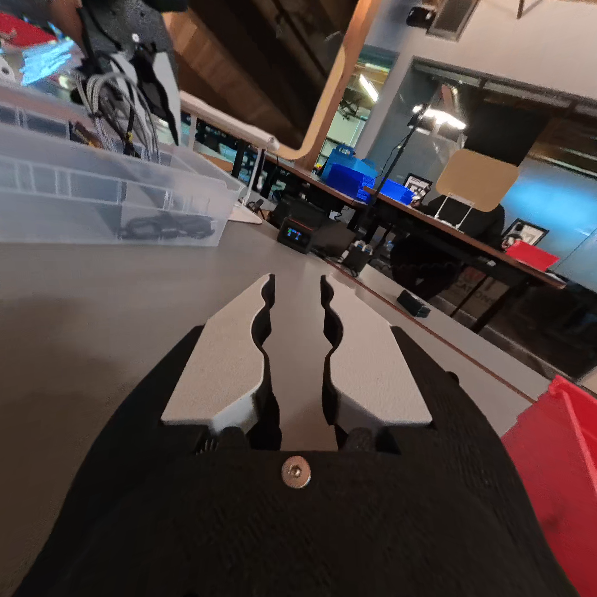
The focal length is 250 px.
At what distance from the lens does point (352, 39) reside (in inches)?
93.36

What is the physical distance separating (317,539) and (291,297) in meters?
0.322

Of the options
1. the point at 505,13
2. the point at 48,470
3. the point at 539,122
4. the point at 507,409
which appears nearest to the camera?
the point at 48,470

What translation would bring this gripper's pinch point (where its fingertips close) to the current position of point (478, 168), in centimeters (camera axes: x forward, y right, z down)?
(118.3, 96.0, -68.2)

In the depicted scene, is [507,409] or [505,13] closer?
[507,409]

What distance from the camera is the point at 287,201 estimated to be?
28.54 inches

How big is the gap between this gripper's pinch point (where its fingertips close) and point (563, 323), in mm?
4191

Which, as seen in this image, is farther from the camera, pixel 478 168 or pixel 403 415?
pixel 478 168

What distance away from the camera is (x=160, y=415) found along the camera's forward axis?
6.5 centimetres

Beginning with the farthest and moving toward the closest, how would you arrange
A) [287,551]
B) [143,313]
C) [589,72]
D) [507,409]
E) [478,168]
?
[589,72] → [478,168] → [507,409] → [143,313] → [287,551]

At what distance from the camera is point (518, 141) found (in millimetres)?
1183

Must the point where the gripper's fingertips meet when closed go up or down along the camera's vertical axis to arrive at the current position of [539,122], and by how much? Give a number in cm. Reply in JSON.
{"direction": "up", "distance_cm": 75.3}

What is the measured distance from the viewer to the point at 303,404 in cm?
21.4

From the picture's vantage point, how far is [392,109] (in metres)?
3.488

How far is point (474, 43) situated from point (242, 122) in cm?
405.0

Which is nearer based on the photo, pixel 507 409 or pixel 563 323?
pixel 507 409

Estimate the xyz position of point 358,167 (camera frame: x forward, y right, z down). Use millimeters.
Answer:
(2086, 501, -1092)

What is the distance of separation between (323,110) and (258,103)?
0.129 metres

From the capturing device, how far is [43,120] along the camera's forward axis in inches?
12.70

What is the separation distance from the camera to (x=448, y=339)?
47.4 cm

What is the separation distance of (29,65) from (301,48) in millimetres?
581

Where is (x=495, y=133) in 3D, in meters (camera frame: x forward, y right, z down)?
(1.225, 0.964, -0.805)

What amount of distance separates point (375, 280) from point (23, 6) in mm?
631

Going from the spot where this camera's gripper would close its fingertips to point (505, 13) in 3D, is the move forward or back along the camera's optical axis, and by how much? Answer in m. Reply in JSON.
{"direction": "forward", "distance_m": 2.497}

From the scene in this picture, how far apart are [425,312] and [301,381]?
0.370 metres

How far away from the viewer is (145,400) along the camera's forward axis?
0.068 m

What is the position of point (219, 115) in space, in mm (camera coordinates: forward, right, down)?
(474, -150, -346)
